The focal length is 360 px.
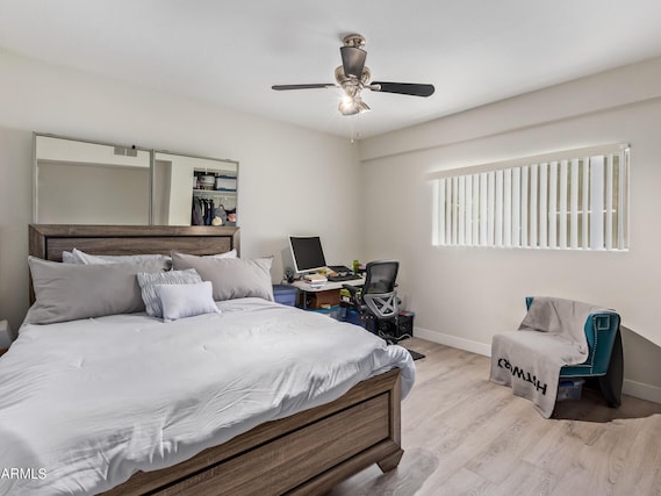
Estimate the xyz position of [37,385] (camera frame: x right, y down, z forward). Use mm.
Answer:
(-1042, 489, 1314)

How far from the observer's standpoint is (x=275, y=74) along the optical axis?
115 inches

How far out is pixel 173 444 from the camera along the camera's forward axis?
1144 mm

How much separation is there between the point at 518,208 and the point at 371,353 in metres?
2.47

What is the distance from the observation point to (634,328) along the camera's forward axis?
109 inches

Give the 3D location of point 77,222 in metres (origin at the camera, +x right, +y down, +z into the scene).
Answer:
(-1.99, -0.20, 2.90)

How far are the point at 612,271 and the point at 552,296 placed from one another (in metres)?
0.50

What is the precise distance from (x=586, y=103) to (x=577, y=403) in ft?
7.74

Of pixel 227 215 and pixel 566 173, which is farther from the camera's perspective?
pixel 227 215

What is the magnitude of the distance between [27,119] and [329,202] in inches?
118

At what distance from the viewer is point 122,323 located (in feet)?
7.21

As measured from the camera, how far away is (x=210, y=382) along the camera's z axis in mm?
1363

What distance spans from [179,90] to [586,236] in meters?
3.75

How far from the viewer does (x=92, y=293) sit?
2343 millimetres

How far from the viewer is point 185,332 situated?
1972mm

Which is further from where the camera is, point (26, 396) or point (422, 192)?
point (422, 192)

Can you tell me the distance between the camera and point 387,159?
468 centimetres

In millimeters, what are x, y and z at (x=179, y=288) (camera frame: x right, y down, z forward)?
(-995, 269, 2417)

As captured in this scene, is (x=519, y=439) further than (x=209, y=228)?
No

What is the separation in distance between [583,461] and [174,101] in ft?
13.3

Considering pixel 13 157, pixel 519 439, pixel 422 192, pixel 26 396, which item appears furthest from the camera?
pixel 422 192

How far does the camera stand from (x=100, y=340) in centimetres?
185

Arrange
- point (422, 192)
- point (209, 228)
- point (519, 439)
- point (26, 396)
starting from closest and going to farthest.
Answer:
point (26, 396), point (519, 439), point (209, 228), point (422, 192)
